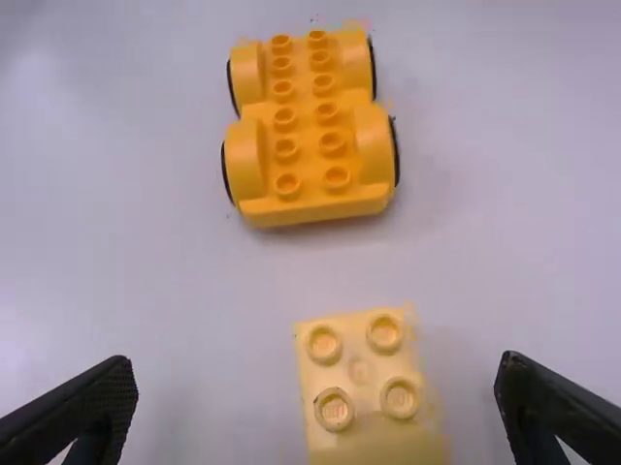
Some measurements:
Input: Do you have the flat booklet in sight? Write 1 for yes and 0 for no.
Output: 0
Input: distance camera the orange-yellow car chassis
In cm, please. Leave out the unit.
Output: 13.6
